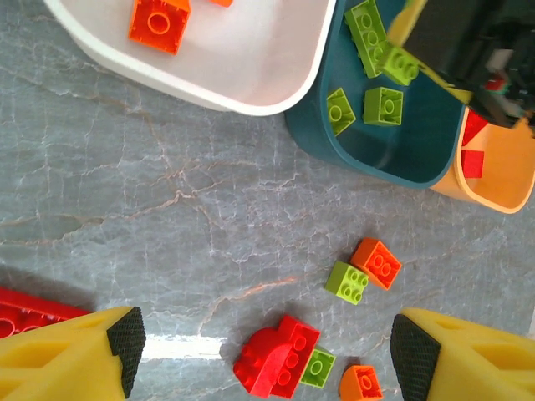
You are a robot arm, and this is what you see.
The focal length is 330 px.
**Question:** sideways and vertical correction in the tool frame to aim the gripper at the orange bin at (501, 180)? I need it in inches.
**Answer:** 11.3 inches right; 3.1 inches down

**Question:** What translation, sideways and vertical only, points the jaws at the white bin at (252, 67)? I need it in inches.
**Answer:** 0.5 inches left; 2.2 inches up

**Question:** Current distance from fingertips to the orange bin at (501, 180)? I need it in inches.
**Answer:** 16.8 inches

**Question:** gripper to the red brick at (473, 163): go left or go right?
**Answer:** Right

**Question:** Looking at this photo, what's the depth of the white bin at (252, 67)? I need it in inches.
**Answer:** 10.1 inches

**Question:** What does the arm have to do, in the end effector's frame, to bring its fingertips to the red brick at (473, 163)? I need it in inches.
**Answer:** 9.2 inches right; 2.0 inches down; 11.3 inches forward

